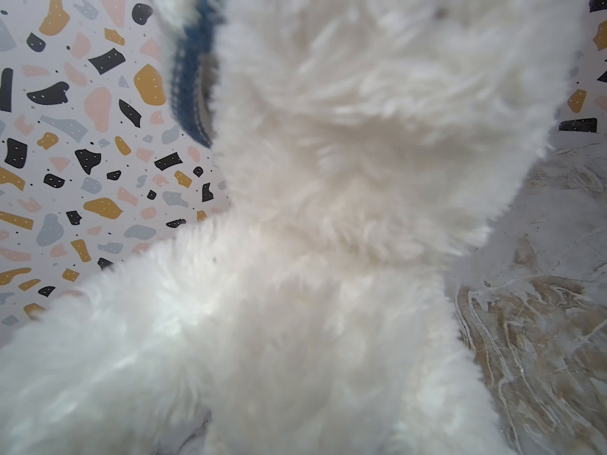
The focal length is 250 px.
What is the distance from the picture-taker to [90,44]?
467 millimetres

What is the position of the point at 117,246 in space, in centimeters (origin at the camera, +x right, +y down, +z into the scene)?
(-41.8, 4.1, 57.6)

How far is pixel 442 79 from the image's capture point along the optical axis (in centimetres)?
5.0

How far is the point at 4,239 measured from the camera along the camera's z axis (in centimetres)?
47.5

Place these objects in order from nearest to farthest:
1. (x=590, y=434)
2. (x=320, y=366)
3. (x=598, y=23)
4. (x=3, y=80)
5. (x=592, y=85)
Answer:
(x=320, y=366), (x=590, y=434), (x=3, y=80), (x=598, y=23), (x=592, y=85)

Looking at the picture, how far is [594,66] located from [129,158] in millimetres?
918

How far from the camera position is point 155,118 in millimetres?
548

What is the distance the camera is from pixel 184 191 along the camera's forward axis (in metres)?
0.62

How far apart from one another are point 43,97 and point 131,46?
0.560ft

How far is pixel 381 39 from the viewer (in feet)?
0.16

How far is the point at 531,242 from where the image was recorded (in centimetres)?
35.1

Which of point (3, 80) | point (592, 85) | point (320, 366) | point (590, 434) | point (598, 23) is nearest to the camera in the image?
point (320, 366)

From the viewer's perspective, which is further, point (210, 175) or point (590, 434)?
point (210, 175)

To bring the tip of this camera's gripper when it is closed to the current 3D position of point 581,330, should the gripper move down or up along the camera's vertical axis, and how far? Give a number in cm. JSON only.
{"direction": "down", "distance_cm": 4.4}

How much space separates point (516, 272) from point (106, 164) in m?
0.72

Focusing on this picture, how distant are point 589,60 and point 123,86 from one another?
34.71 inches

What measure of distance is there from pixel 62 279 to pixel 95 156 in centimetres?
25.6

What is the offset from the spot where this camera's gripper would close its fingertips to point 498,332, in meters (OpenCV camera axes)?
(0.221, 0.055, 0.191)

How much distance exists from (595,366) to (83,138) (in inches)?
31.25

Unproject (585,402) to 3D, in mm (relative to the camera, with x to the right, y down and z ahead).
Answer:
(250, 145, 219)

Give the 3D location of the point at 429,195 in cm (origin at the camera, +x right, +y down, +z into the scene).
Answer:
(3.0, -0.7, 6.1)

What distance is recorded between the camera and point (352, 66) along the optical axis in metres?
0.05

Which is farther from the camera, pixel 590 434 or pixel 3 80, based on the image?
pixel 3 80

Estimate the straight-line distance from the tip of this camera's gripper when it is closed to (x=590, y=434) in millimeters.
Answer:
285

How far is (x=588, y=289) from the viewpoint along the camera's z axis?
284 millimetres

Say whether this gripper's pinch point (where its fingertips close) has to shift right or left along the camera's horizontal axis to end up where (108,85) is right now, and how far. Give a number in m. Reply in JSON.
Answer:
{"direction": "left", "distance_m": 0.366}

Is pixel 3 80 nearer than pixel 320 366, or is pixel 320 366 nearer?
pixel 320 366
